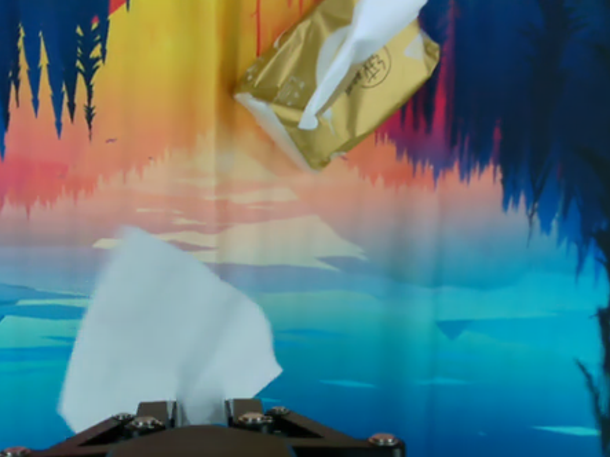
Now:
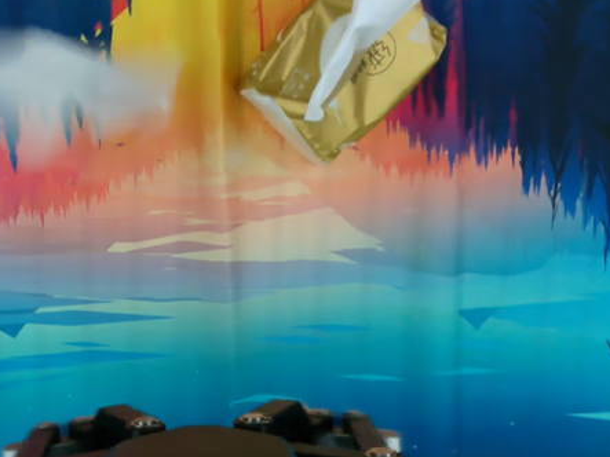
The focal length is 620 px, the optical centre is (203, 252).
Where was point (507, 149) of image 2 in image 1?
[489, 167]
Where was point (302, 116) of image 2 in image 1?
[295, 124]
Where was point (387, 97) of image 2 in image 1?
[379, 110]
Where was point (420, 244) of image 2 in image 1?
[401, 255]
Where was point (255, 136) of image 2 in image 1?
[247, 140]
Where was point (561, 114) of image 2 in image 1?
[543, 136]
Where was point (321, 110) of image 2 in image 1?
[315, 120]
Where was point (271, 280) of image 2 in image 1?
[255, 283]
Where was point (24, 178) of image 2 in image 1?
[11, 168]
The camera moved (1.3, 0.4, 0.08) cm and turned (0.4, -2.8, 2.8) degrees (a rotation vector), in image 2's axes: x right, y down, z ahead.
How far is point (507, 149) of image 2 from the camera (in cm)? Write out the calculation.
In image 1: (489, 167)
Lens distortion: small
With the camera's turn undone = (489, 167) rotated by (-0.4, 2.8, -2.8) degrees = (522, 154)
Shift in x = 522 - 507 = 15 px
Pixels from centre = 522 - 203 = 319 px
Depth = (focal length * move right - pixels from centre * move ahead) / shift = (620 * 1.3 - 319 * 0.08) / 15 = (806 - 25.52) / 15 = 780.48 / 15 = 52.0 cm
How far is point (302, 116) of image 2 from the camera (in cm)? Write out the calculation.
In image 1: (295, 124)
Lens distortion: small
With the camera's turn undone = (295, 124) rotated by (-0.4, 2.8, -2.8) degrees = (320, 122)
Shift in x = 320 - 302 = 18 px
Pixels from centre = 320 - 203 = 117 px
Depth = (focal length * move right - pixels from centre * move ahead) / shift = (620 * 1.3 - 117 * 0.08) / 18 = (806 - 9.36) / 18 = 796.64 / 18 = 44.3 cm
